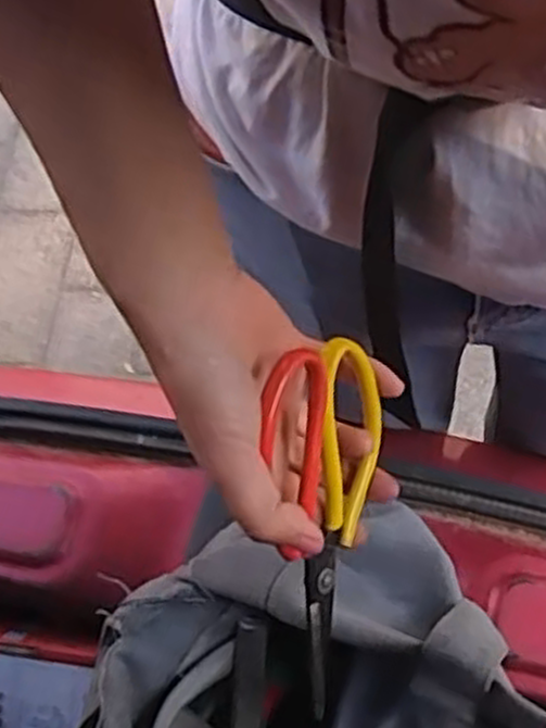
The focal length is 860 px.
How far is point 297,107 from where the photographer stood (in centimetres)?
38.5

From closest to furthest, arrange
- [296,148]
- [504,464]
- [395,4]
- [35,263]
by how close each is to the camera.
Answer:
1. [395,4]
2. [296,148]
3. [504,464]
4. [35,263]

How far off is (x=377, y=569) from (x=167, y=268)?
209 millimetres

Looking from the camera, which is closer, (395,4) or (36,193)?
(395,4)

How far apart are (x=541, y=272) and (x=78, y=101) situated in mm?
208

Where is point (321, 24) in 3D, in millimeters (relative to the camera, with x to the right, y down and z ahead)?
(15, -96, 262)

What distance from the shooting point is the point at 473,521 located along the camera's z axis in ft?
1.917

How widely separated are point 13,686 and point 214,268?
0.389m

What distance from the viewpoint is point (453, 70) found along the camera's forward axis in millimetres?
265

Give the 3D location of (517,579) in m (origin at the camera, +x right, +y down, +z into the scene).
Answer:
(0.159, 0.140, 0.539)

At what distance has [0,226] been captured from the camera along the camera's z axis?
1544mm

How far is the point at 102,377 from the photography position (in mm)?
1325

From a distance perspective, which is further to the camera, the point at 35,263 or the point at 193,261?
the point at 35,263

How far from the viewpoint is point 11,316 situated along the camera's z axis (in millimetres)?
1444

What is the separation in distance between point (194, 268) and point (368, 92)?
10.8cm

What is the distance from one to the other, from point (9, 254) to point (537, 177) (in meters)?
1.287

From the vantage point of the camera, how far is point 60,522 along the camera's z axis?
1.954 ft

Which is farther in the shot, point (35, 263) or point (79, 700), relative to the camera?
point (35, 263)

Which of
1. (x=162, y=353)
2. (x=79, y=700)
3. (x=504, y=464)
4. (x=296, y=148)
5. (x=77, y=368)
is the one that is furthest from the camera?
(x=77, y=368)

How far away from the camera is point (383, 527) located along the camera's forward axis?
0.448 meters

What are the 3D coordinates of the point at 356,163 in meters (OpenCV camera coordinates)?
(0.037, -0.084, 0.384)

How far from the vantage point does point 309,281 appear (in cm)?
47.4

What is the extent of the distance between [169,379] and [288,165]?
129 mm
